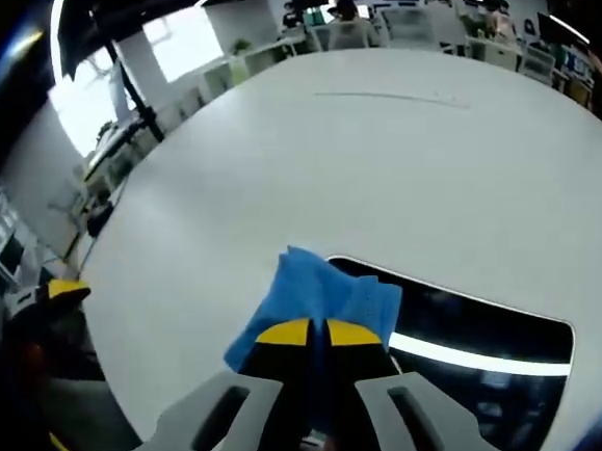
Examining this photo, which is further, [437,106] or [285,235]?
[437,106]

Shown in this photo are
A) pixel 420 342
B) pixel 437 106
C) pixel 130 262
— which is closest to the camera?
pixel 420 342

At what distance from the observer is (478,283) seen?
0.112 meters

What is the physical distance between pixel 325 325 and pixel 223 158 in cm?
28.9

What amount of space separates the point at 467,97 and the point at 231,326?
1.613 ft

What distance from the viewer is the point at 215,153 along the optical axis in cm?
33.0

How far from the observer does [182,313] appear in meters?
0.165

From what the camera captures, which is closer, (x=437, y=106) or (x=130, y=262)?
(x=130, y=262)

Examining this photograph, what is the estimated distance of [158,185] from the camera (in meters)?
0.337

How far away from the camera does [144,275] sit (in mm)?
208

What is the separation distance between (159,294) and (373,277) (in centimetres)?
20.4

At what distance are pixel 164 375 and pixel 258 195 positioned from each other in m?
0.204

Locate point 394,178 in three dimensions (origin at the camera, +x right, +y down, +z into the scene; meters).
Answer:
(0.088, -0.045, 0.191)

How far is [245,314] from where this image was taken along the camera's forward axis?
151 millimetres

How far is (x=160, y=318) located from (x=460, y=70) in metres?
0.807

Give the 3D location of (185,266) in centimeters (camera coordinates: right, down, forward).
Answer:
(-11.6, 4.1, 19.7)

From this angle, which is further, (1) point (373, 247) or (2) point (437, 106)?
(2) point (437, 106)

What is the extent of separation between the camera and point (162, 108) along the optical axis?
3.313 metres

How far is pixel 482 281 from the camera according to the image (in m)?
0.111

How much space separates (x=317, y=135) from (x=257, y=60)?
147.82 inches

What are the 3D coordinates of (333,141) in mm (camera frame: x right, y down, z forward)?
(39, -103, 254)

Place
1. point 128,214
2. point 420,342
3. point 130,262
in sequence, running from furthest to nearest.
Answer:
1. point 128,214
2. point 130,262
3. point 420,342

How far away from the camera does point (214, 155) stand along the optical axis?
1.071 feet
